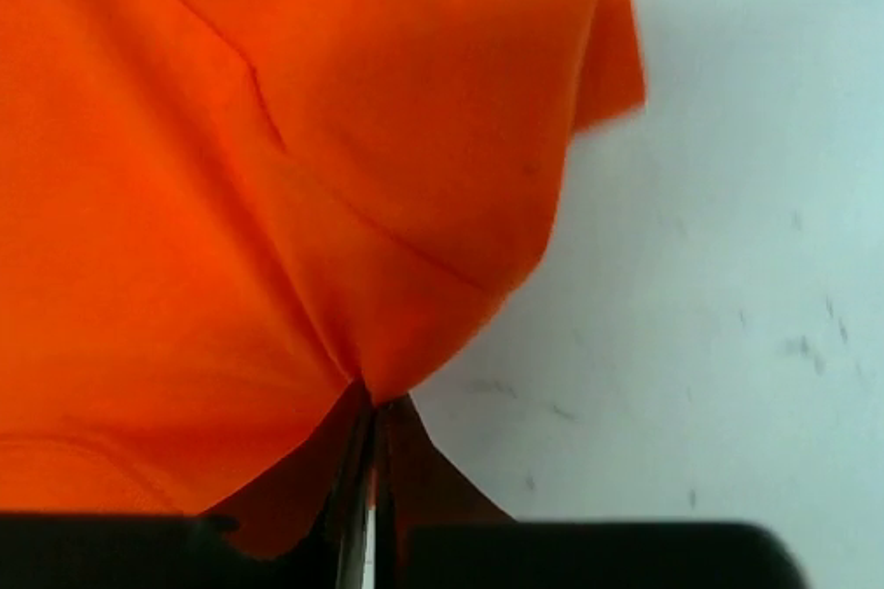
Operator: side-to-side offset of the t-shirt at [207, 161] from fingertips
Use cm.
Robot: For the t-shirt at [207, 161]: 4.0 centimeters left.
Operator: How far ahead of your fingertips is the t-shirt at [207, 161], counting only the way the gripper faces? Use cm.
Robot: Still 4.7 centimeters.
